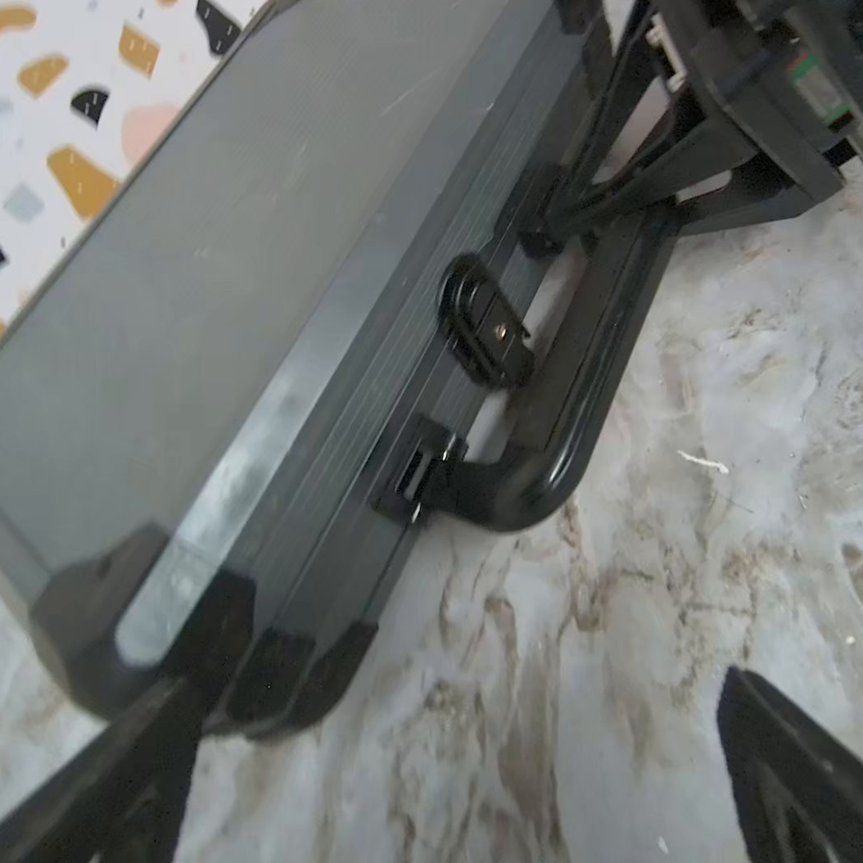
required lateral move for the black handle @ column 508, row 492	right
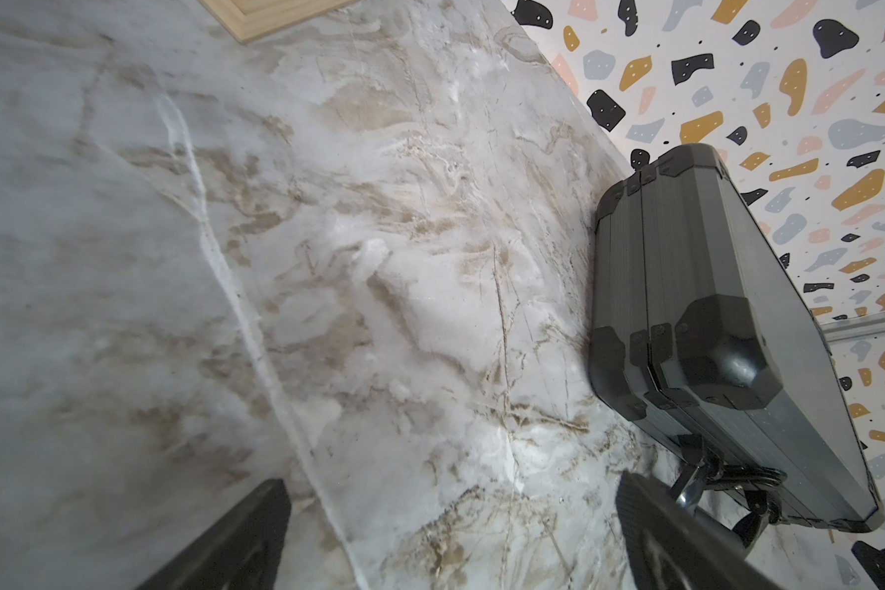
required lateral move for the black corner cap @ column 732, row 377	right
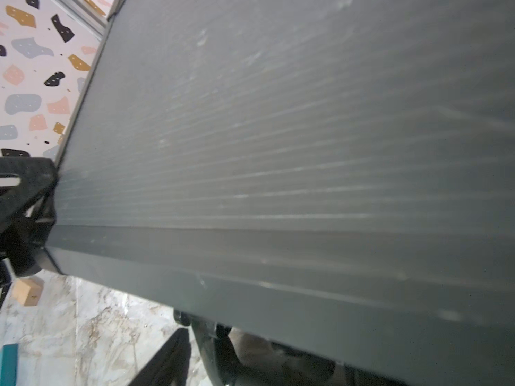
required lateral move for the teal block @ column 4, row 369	left
